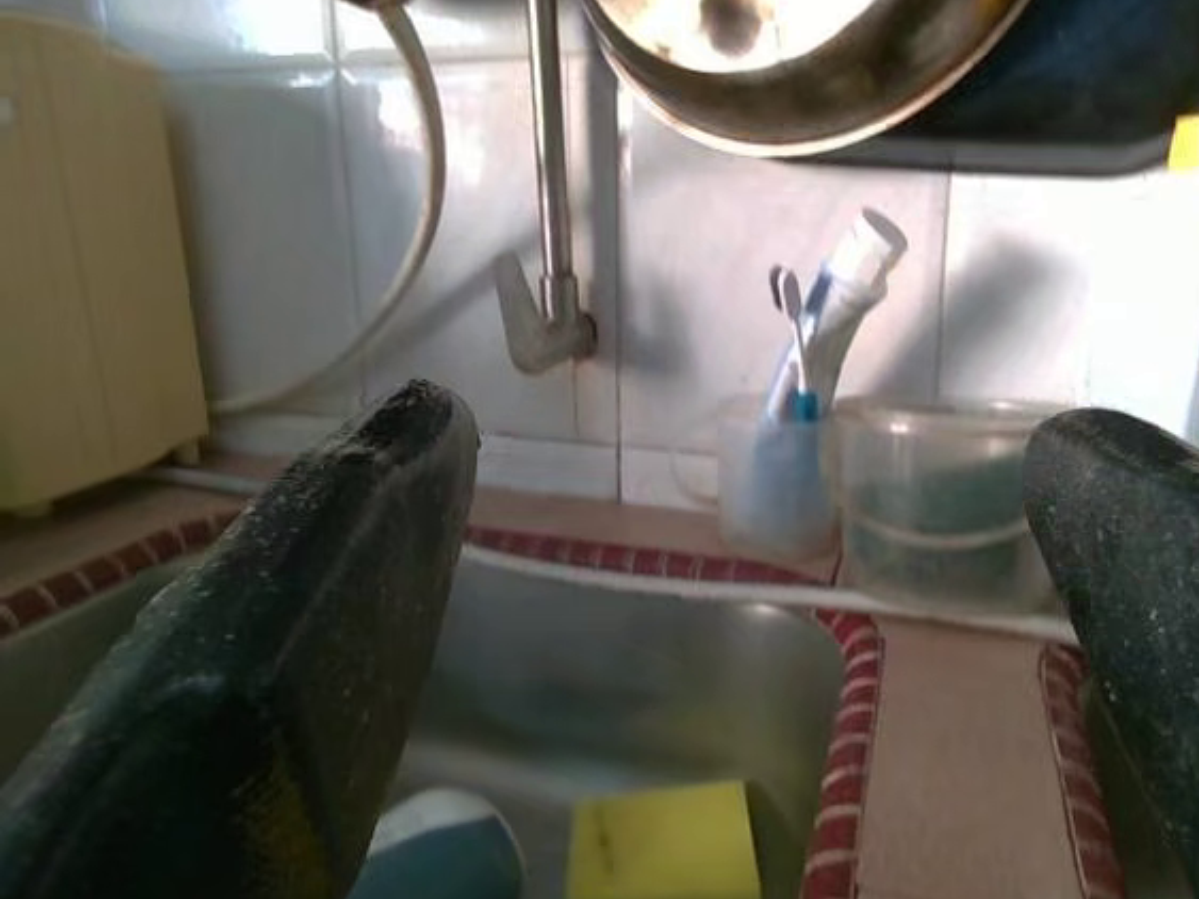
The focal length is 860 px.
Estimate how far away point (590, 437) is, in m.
0.549
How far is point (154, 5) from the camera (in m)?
0.580
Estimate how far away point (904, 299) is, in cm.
47.6
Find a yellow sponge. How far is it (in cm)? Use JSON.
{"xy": [650, 848], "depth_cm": 43.1}
